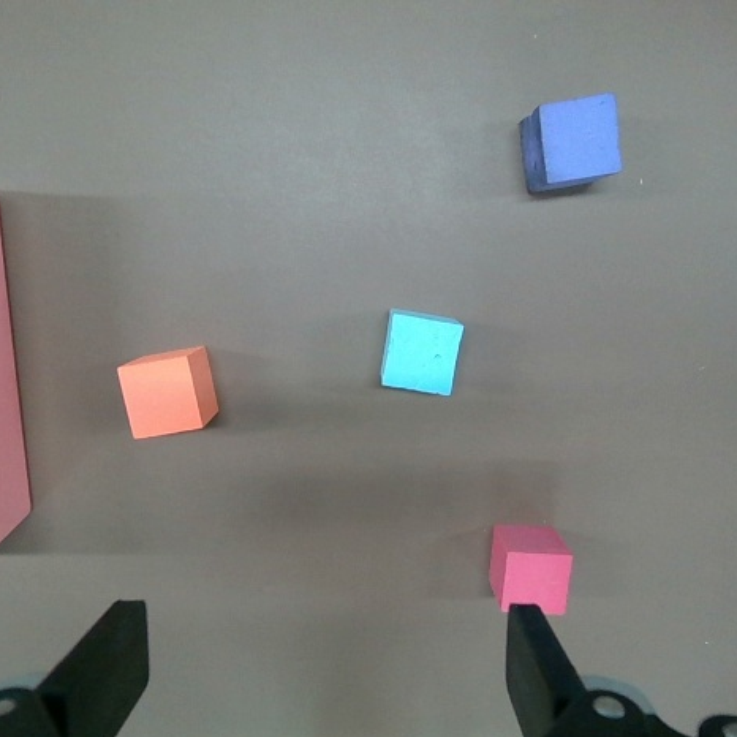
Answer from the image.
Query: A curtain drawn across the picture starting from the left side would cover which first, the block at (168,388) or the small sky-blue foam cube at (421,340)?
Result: the block
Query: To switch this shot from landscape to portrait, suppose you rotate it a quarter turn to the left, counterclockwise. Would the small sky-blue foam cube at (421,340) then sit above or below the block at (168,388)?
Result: above
